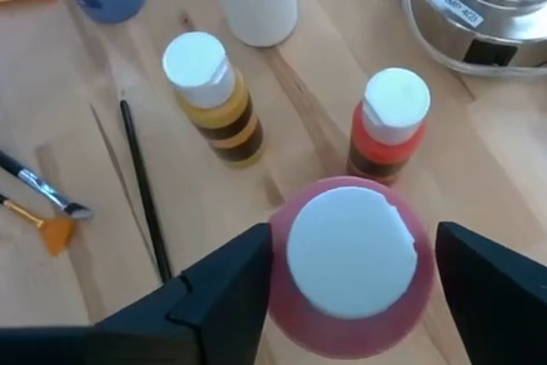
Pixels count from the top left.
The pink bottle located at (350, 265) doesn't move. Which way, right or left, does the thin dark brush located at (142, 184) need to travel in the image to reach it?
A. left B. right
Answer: B
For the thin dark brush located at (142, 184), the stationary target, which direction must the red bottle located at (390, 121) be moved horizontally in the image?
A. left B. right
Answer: A
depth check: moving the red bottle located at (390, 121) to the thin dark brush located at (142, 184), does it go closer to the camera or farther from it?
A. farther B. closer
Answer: A
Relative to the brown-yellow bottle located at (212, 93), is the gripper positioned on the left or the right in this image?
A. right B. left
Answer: A
